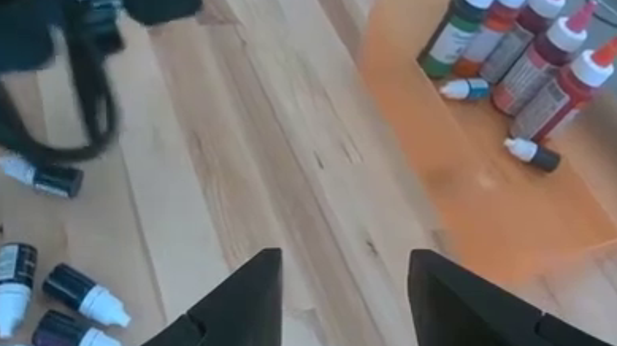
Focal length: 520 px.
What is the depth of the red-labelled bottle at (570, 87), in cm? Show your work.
Actual span ≈ 3.0 cm
Edges: (559, 76), (586, 103)
Apparent span = sqrt((586 - 559)^2 + (103 - 76)^2) = 38 px
Distance from the camera = focal length * actual span / apparent span = 520 * 3.0 / 38 = 41.1 cm
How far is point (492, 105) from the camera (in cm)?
49.1
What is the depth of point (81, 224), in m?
0.311
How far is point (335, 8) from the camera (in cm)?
51.2
